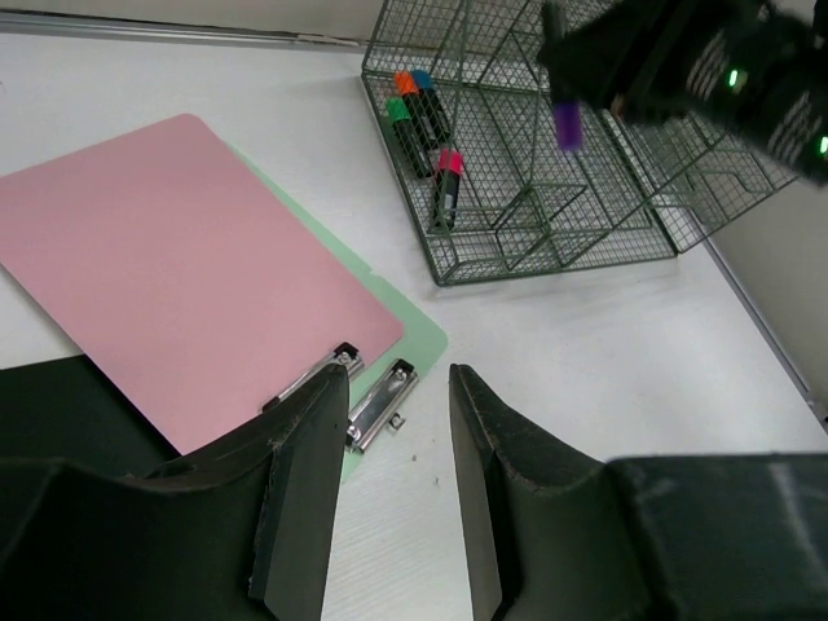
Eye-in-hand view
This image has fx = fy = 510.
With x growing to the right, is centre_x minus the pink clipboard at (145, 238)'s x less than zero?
No.
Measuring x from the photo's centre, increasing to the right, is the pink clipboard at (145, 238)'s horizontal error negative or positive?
Negative.
